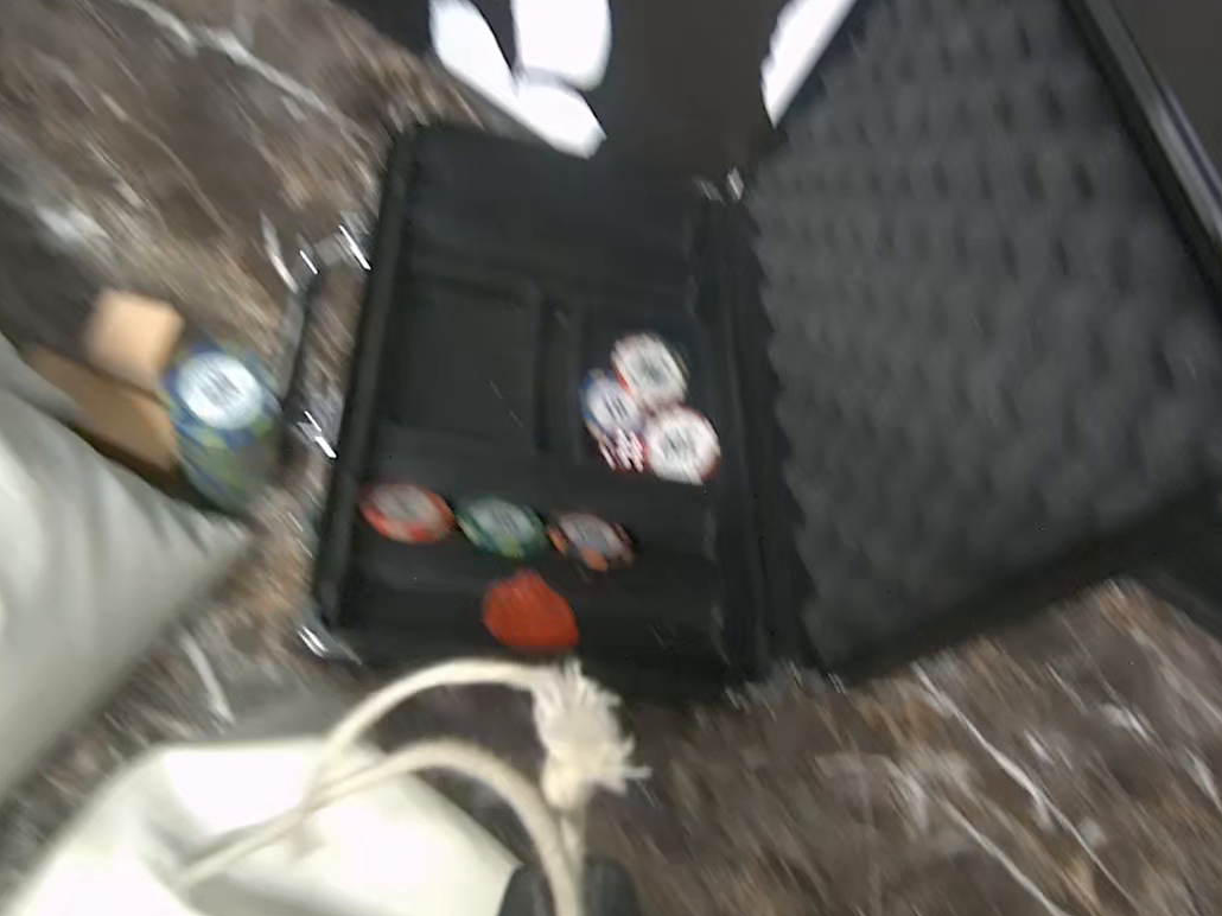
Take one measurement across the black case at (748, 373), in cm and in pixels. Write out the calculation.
True size ~ 32.8 cm
Endpoints: (316, 614), (1189, 128)
Size in pixels = sqrt((1189 - 316)**2 + (614 - 128)**2) = 999 px
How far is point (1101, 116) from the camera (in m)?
0.261
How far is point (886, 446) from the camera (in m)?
0.333
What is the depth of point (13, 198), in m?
0.395
